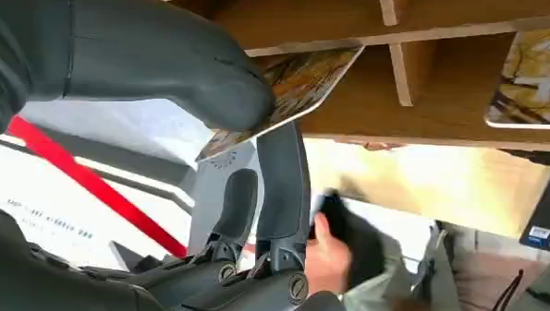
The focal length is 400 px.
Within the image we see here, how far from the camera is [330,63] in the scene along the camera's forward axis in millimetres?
121

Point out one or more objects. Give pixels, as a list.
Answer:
- card [295, 90]

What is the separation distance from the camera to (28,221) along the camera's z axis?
3.104 m

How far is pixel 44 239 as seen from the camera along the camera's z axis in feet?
10.069

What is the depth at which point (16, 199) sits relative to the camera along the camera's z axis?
3.132 metres

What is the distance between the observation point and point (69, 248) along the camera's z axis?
3035mm

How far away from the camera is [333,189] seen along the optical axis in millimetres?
561
